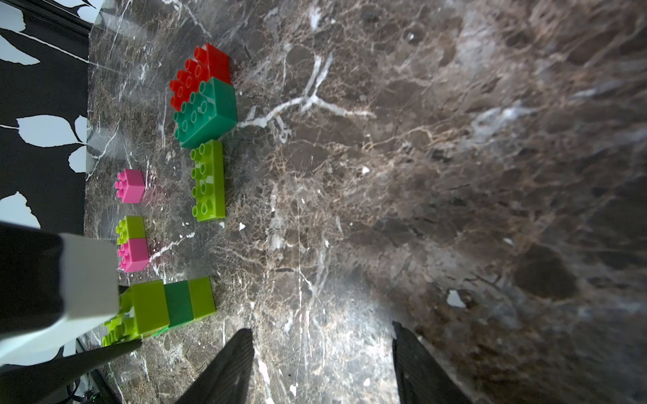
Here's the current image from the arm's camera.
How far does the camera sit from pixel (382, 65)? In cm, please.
11.7 centimetres
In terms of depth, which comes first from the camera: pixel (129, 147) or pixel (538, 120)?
pixel (538, 120)
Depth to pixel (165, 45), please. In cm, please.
28.7 centimetres
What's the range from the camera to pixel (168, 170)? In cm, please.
27.1 centimetres
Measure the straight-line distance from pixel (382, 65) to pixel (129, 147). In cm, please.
41.9 centimetres
